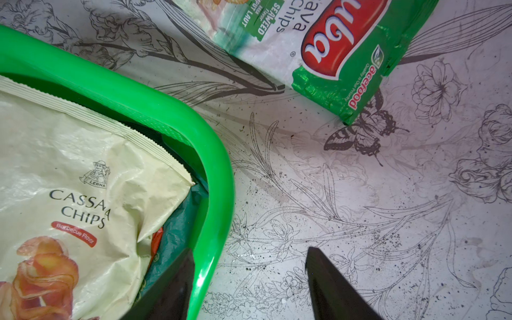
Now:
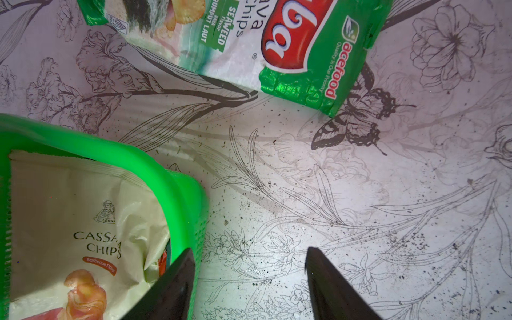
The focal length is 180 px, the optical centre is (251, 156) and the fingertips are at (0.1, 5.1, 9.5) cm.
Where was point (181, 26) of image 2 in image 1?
[226, 4]
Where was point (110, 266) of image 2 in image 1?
[88, 236]
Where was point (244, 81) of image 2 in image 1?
[277, 73]
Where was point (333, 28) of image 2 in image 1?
[365, 50]
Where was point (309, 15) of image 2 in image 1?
[348, 34]
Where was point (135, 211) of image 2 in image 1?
[134, 178]
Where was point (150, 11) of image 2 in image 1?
out of view
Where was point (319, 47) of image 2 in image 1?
[352, 62]
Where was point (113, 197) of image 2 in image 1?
[109, 158]
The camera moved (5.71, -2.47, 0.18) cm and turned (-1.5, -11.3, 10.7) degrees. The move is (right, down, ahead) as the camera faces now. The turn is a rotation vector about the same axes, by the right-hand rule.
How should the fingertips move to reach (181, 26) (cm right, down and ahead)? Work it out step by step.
Match in image 1: (226, 4)
Lens distortion: small
Corrected for the turn = (226, 4) rotated by (1.5, 11.3, -10.7) degrees = (233, 3)
Shift in x = 233 − 181 = 52 px
Pixels from centre = 233 − 251 = -18 px
Depth = (focal length × move right − pixels from centre × move ahead) / shift = (180 × 5.71 − (-18) × 0.18) / 52 = (1027.8 − (-3.24)) / 52 = 1031.04 / 52 = 19.8 cm
Right of the camera ≈ -7.7 cm
Down from the camera ≈ -13.3 cm
From the fingertips = (right, down, depth) − fingertips = (-7.7, -13.3, 19.8) − (0.1, 5.1, 9.5) = (-7.8, -18.4, 10.3) cm
Between the fingers? no
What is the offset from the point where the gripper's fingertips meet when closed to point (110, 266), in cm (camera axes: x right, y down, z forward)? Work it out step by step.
Match in image 1: (88, 236)
Lens distortion: small
Corrected for the turn = (88, 236) rotated by (1.5, 11.3, -10.7) degrees = (159, 242)
Shift in x = 159 − 110 = 49 px
Pixels from centre = 159 − 251 = -92 px
Depth = (focal length × move right − pixels from centre × move ahead) / shift = (180 × 5.71 − (-92) × 0.18) / 49 = (1027.8 − (-16.56)) / 49 = 1044.36 / 49 = 21.3 cm
Right of the camera ≈ -16.7 cm
Down from the camera ≈ 12.1 cm
From the fingertips = (right, down, depth) − fingertips = (-16.7, 12.1, 21.3) − (0.1, 5.1, 9.5) = (-16.8, 7.0, 11.8) cm
Between the fingers? no
